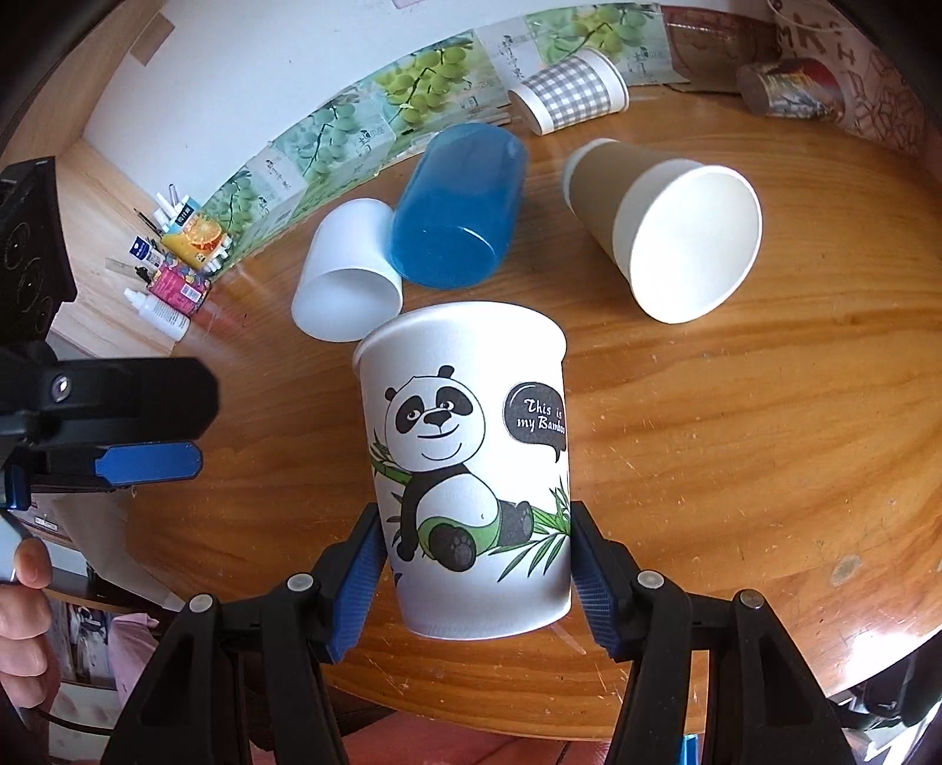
From the image, the width of the white panda paper cup is estimated at 5 centimetres.
